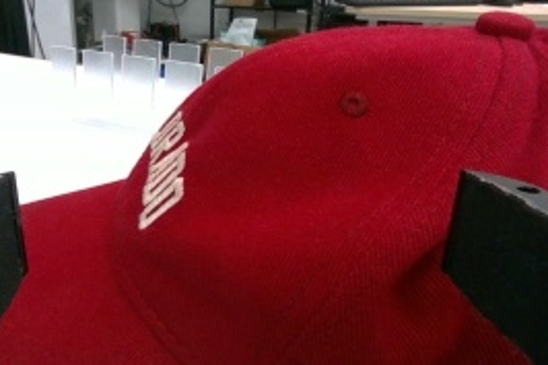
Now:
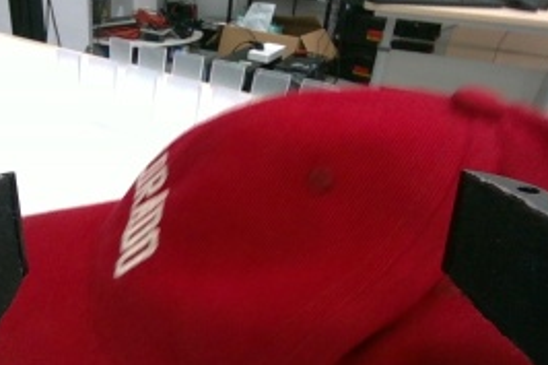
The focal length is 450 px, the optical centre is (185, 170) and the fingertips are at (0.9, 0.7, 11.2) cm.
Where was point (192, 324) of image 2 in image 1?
[232, 263]
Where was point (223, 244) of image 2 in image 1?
[256, 180]
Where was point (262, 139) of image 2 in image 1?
[287, 71]
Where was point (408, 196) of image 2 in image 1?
[450, 111]
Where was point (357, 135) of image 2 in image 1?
[387, 57]
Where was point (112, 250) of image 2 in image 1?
[133, 205]
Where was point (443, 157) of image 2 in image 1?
[481, 71]
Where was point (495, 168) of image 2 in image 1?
[534, 80]
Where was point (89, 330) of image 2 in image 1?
[114, 294]
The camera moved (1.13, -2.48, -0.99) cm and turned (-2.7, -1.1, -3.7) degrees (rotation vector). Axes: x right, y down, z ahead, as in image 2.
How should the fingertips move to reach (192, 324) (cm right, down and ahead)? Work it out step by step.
In image 1: (232, 263)
Lens distortion: small
Without the rotation = (232, 263) rotated by (2.7, 1.1, 3.7) degrees = (235, 244)
Parallax in y = 244 - 324 = -80 px
Pixels from centre = 244 - 170 = 74 px
Depth = (focal length * move down - pixels from centre * move ahead) / parallax = (450 * (-2.48) - 74 * (-0.99)) / (-80) = (-1116 - (-73.26)) / (-80) = -1042.74 / (-80) = 13.0 cm
Right of the camera = (x - centre x) * depth / focal length = (192 - 185) * 13.0 / 450 = 0.2 cm
Down from the camera = (y - centre y) * depth / focal length = (324 - 170) * 13.0 / 450 = 4.4 cm
Offset = (right, down, depth) - fingertips = (0.2, 4.4, 13.0) - (0.9, 0.7, 11.2) = (-0.7, 3.7, 1.8) cm
Would closing now pinch that exact spot? no
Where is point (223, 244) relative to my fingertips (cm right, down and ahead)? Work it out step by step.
In image 1: (256, 180)
Lens distortion: small
Without the rotation = (256, 180) rotated by (2.7, 1.1, 3.7) degrees = (265, 164)
Parallax in y = 164 - 244 = -80 px
Pixels from centre = 164 - 170 = -6 px
Depth = (focal length * move down - pixels from centre * move ahead) / parallax = (450 * (-2.48) - (-6) * (-0.99)) / (-80) = (-1116 - 5.94) / (-80) = -1121.94 / (-80) = 14.0 cm
Right of the camera = (x - centre x) * depth / focal length = (223 - 185) * 14.0 / 450 = 1.2 cm
Down from the camera = (y - centre y) * depth / focal length = (244 - 170) * 14.0 / 450 = 2.3 cm
Offset = (right, down, depth) - fingertips = (1.2, 2.3, 14.0) - (0.9, 0.7, 11.2) = (0.3, 1.6, 2.8) cm
Would closing now pinch that exact spot? no
